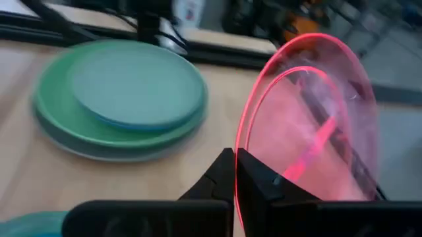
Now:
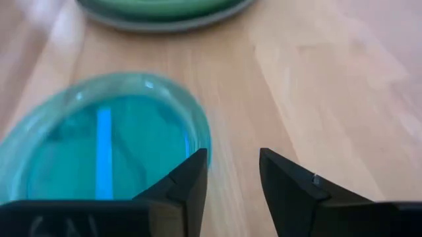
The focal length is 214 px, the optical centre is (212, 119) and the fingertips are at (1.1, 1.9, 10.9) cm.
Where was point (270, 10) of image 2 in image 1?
[208, 143]
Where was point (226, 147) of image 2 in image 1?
out of view
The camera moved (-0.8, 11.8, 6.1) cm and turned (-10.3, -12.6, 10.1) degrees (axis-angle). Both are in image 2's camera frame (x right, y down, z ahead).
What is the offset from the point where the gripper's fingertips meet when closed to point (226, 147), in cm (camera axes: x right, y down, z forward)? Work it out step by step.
Same point in image 1: out of view, so can't triangulate
Estimated depth ≈ 16.4 cm
Right of the camera = (x - centre x) * depth / focal length = (226 - 212) * 16.4 / 214 = 1.1 cm
Down from the camera = (y - centre y) * depth / focal length = (147 - 119) * 16.4 / 214 = 2.1 cm
From the fingertips = (right, down, depth) - fingertips = (1.1, 2.1, 16.4) - (1.1, 1.9, 10.9) = (0.0, 0.2, 5.5) cm
Would closing now pinch that exact spot? no
